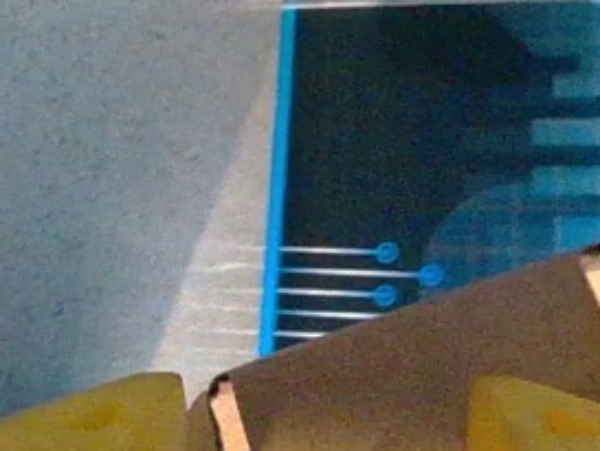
Please estimate how far pixel (163, 71) lies from the paper box seen at (425, 399). Answer in a sentence. -> They're about 15.7 inches apart.
Tell me how far into the scene pixel (163, 71) sits, measured from the camera. Answer in a sentence. -> It's 19.7 inches away.
What's the depth to pixel (278, 368)? Answer in a sentence. -> It's 5.4 inches away.
